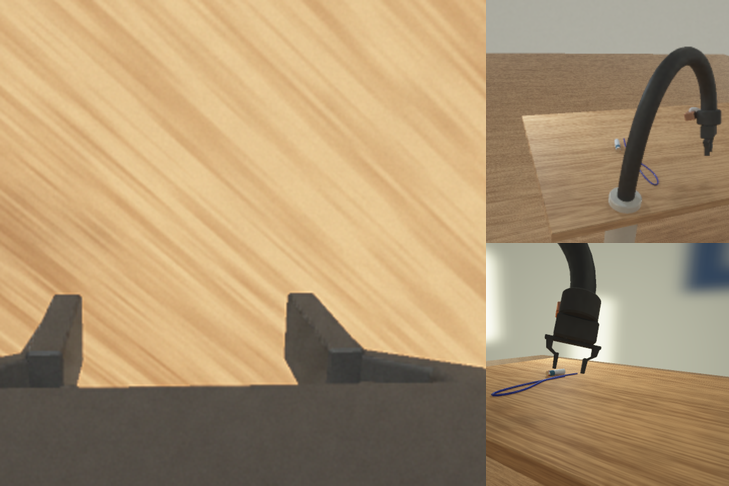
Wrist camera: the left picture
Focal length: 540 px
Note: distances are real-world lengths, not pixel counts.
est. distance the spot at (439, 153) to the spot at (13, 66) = 13.9 centimetres
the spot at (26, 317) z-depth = 21.5 centimetres
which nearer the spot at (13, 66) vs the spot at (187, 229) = the spot at (13, 66)
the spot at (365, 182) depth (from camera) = 18.3 centimetres
